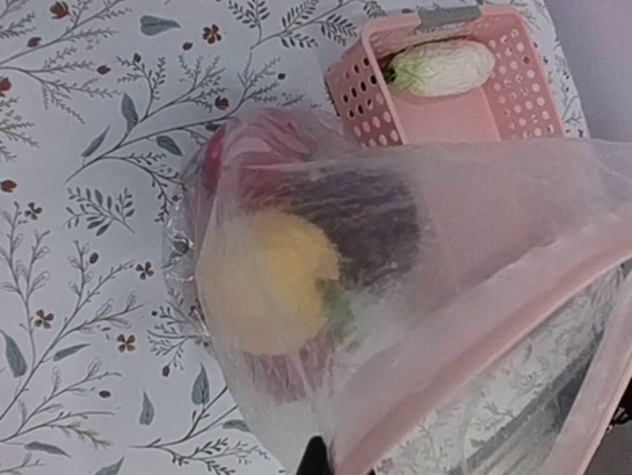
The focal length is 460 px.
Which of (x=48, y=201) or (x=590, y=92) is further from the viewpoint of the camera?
(x=590, y=92)

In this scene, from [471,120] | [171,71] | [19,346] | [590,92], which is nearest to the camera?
[19,346]

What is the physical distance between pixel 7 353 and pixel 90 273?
87mm

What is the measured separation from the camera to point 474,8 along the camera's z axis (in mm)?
363

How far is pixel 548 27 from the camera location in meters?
0.549

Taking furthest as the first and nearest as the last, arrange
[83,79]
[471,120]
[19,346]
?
[471,120], [83,79], [19,346]

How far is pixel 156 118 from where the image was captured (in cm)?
32.5

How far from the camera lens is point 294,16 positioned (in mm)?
378

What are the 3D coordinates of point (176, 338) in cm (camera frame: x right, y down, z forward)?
(-10.2, 7.5, 32.6)

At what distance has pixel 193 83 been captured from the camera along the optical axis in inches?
13.31

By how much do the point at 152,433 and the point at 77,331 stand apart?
94mm

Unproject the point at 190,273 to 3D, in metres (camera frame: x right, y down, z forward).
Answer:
(-0.092, 0.027, 0.332)

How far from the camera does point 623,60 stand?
52.6 centimetres

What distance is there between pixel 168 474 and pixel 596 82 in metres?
0.727

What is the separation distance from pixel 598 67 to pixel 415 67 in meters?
0.388

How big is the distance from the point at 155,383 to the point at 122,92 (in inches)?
8.49

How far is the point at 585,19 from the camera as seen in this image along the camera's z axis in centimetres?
54.6

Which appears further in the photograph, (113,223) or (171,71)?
(171,71)

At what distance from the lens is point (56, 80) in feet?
0.956

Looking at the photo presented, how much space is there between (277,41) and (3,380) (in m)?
0.344

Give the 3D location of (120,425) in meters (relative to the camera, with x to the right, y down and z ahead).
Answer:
(-0.145, 0.139, 0.303)

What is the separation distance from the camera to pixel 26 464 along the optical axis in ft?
0.880
